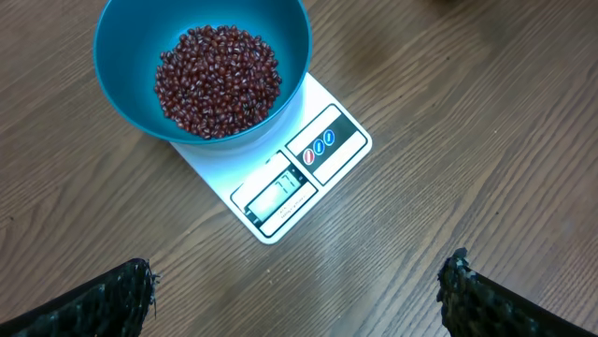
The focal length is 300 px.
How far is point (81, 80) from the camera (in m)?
0.334
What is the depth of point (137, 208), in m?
0.306
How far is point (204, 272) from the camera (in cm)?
29.4
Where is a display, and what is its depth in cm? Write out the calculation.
Pixel: (285, 185)
Endpoints: (255, 214), (294, 177)
Span in pixels = sqrt((294 - 255)^2 + (214 - 177)^2) = 54 px
True span: about 5.2 cm
Distance from the camera = focal length * true span / span in pixels = 300 * 5.2 / 54 = 28.9 cm
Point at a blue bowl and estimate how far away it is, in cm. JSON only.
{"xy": [142, 24], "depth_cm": 26.8}
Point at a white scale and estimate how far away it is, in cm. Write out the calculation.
Pixel: (271, 172)
Endpoints: (220, 197), (329, 93)
Span in pixels = sqrt((329 - 220)^2 + (197 - 93)^2) = 151 px
True span: about 15.2 cm
Distance from the camera = focal length * true span / span in pixels = 300 * 15.2 / 151 = 30.2 cm
